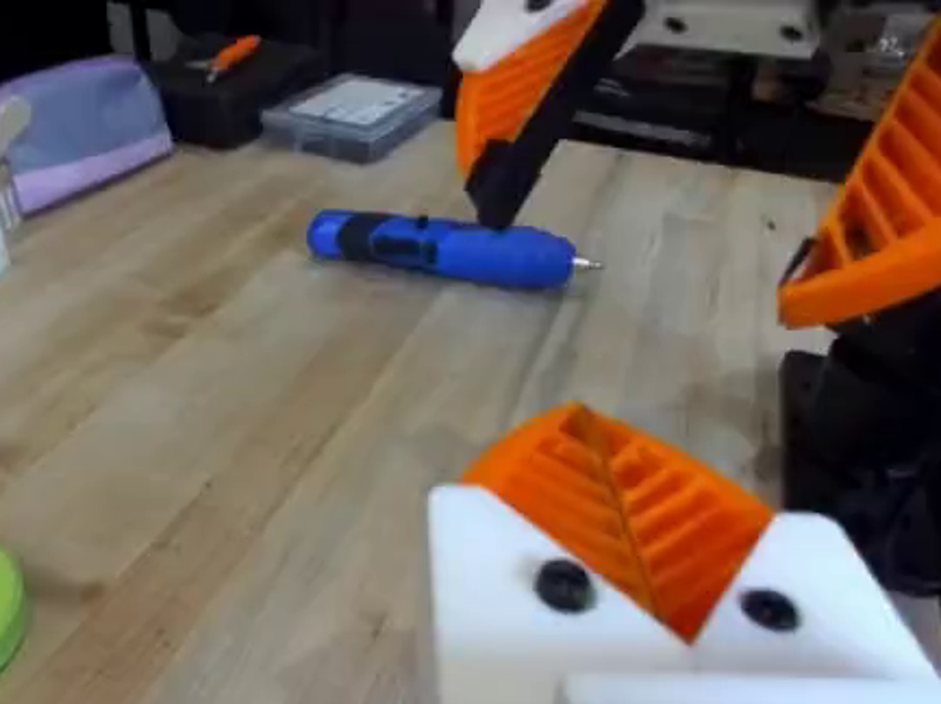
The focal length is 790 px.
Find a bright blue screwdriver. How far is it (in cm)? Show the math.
Pixel: (437, 246)
Endpoints: (306, 234), (596, 266)
Size in the image = sqrt((596 - 306)^2 + (266 - 234)^2) = 292 px
Real size: about 23.1 cm
Depth = focal length * real size / size in the image = 790 * 23.1 / 292 = 62.5 cm
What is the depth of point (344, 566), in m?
0.38
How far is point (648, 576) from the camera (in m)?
0.12
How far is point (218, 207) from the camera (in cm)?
71.9
